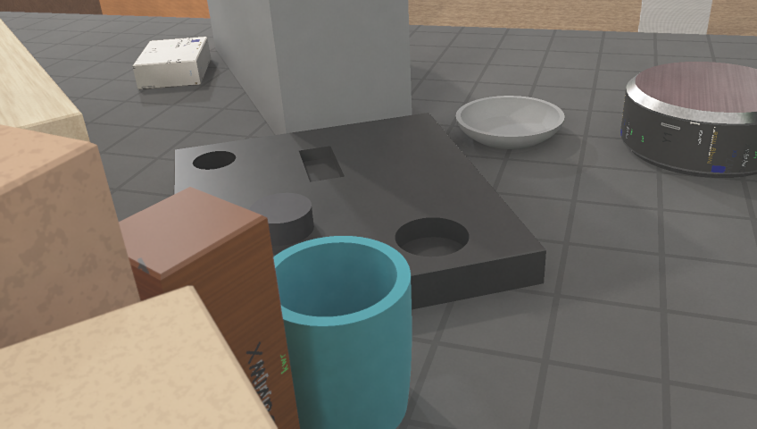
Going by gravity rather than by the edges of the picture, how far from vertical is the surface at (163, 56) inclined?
90 degrees
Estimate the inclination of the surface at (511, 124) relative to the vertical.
90 degrees
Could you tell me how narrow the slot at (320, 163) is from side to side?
1.7 cm
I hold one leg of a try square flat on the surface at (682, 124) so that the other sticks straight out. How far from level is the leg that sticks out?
1 degree
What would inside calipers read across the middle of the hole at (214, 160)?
2.2 cm
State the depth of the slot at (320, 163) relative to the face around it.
0.7 cm
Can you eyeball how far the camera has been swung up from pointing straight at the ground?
60 degrees
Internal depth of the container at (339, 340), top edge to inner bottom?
4.6 cm
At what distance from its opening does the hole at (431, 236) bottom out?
1.0 cm
